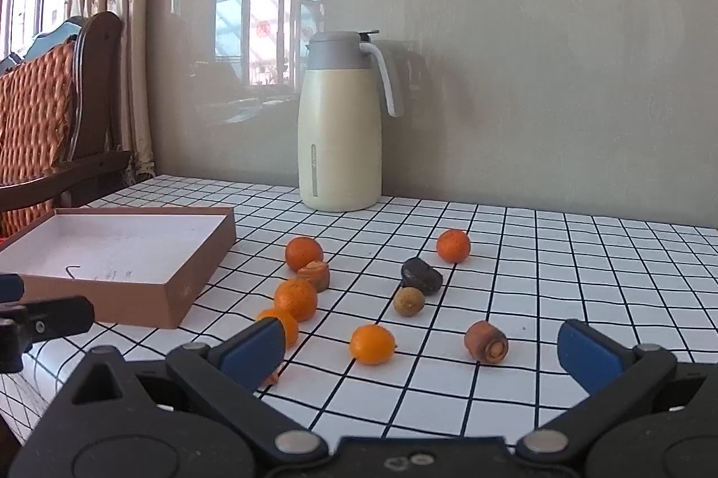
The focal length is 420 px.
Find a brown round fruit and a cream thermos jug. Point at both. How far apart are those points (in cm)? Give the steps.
Brown round fruit: at (408, 301), depth ≈ 36.9 cm
Cream thermos jug: at (343, 122), depth ≈ 59.4 cm
Difference across the image ≈ 23.8 cm
Depth difference = 59.4 − 36.9 = 22.5 cm
Straight-line distance = √(difference across the image² + depth difference²) = √(23.8² + 22.5²) = 32.8 cm
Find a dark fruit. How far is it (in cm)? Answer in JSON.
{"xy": [421, 275], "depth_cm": 40.4}
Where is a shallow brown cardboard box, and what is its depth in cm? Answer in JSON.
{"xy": [202, 263], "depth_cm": 40.2}
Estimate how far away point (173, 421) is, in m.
0.054
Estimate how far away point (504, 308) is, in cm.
39.5
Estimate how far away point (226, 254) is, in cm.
48.0
